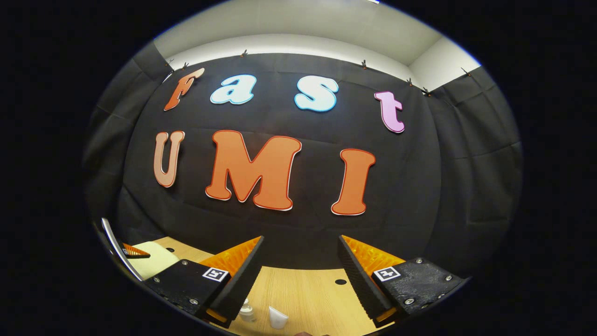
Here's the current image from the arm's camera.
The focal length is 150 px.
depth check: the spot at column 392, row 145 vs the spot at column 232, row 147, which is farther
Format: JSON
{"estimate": "spot at column 392, row 145"}
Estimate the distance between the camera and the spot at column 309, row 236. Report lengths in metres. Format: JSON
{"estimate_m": 0.556}
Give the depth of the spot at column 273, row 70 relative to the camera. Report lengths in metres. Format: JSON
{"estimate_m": 0.590}
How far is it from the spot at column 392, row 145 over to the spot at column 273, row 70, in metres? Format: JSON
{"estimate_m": 0.738}
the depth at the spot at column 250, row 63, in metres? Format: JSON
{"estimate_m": 0.586}
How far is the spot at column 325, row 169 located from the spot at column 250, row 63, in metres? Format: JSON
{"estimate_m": 0.771}
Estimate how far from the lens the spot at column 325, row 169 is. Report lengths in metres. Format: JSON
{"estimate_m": 0.571}
